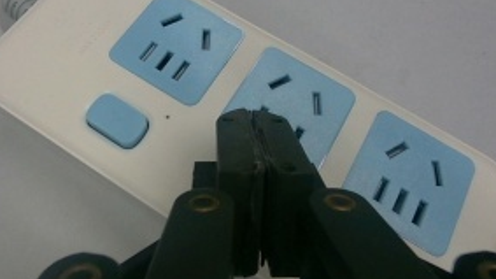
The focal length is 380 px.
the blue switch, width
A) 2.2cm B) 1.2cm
B

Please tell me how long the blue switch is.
1.8cm

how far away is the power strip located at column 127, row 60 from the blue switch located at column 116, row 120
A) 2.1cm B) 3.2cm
A

